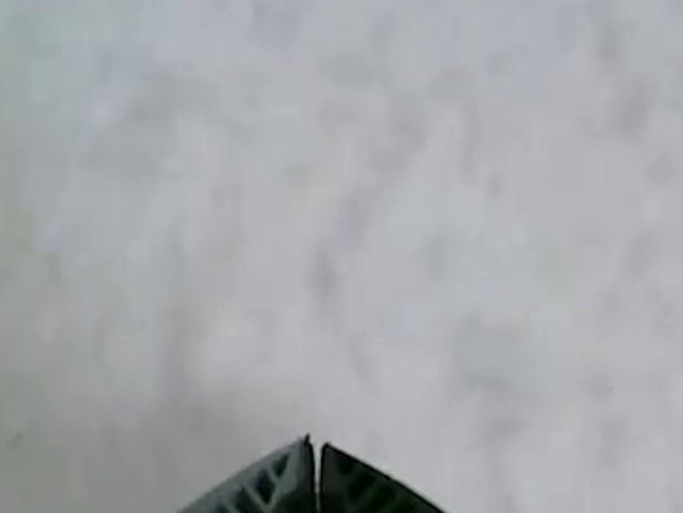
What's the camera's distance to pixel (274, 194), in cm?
14.4 cm
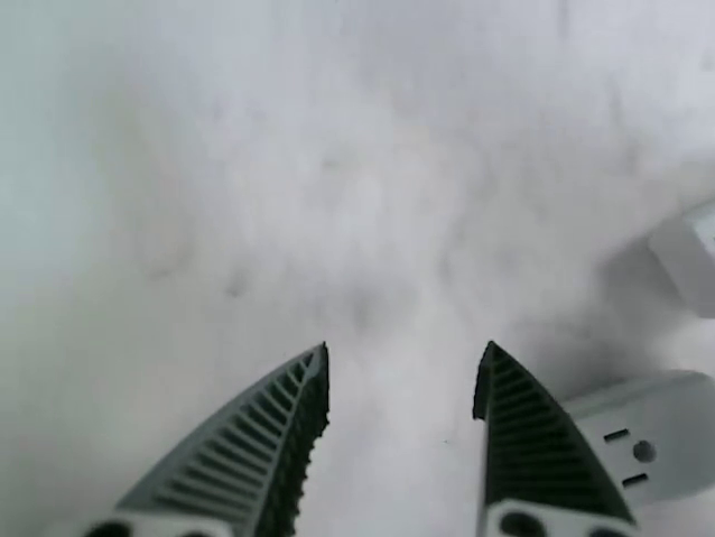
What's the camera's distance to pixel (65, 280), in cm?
15.9 cm
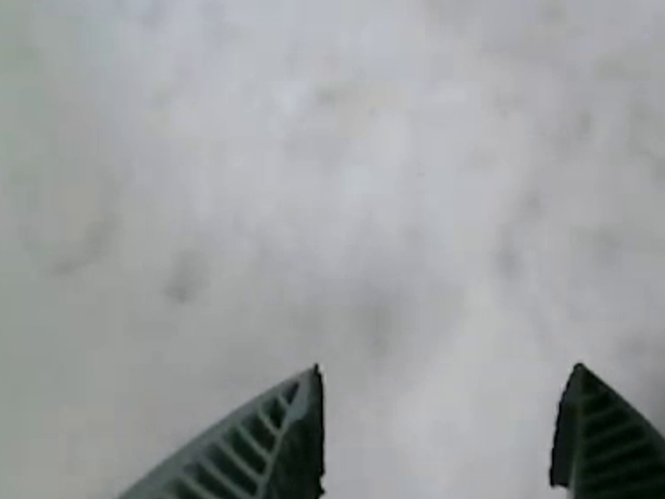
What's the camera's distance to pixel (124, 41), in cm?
16.0 cm
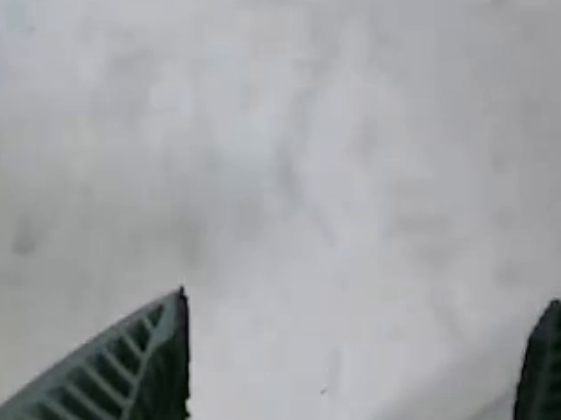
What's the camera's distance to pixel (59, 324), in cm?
18.5 cm
